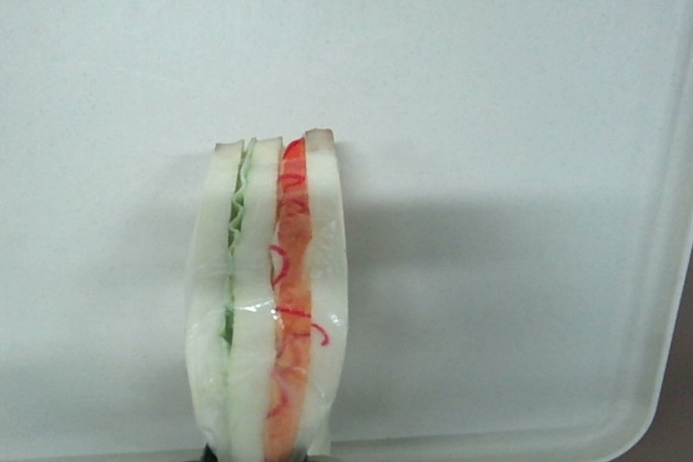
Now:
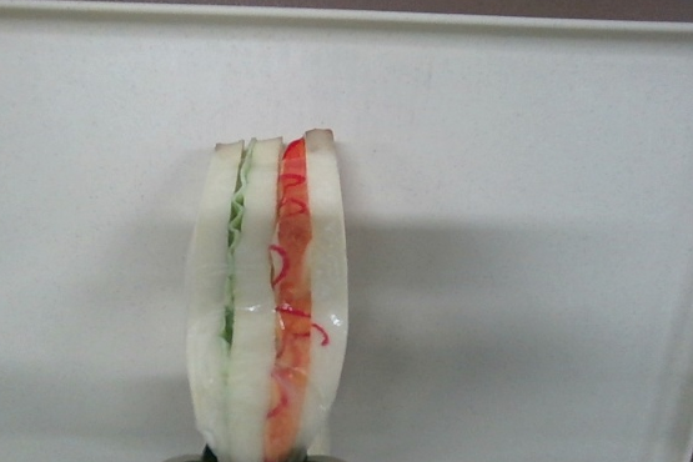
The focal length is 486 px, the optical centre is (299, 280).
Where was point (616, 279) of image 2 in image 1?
[587, 166]
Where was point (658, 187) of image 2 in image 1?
[626, 65]
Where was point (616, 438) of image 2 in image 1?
[595, 334]
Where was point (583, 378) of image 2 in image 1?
[559, 273]
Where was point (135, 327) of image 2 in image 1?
[103, 246]
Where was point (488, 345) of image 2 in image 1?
[461, 243]
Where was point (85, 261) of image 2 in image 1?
[46, 180]
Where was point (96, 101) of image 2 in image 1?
[40, 6]
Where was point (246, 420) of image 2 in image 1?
moved
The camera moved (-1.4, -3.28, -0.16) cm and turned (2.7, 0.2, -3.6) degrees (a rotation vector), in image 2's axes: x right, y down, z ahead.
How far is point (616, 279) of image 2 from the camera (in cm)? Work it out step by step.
Same point in image 1: (587, 166)
Lens distortion: small
Corrected for the turn = (587, 166) rotated by (-2.7, -0.2, 3.6) degrees = (588, 208)
Parallax in y = 208 - 279 = -71 px
Pixels from centre = 208 - 280 = -72 px
Depth = (focal length · move down - pixels from centre · move ahead) / parallax = (486 · (-3.28) - (-72) · (-0.16)) / (-71) = (-1594.08 - 11.52) / (-71) = -1605.6 / (-71) = 22.6 cm
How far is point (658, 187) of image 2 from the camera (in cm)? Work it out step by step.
Same point in image 1: (626, 65)
Lens distortion: small
Corrected for the turn = (626, 65) rotated by (-2.7, -0.2, 3.6) degrees = (629, 113)
Parallax in y = 113 - 187 = -74 px
Pixels from centre = 113 - 280 = -167 px
Depth = (focal length · move down - pixels from centre · move ahead) / parallax = (486 · (-3.28) - (-167) · (-0.16)) / (-74) = (-1594.08 - 26.72) / (-74) = -1620.8 / (-74) = 21.9 cm
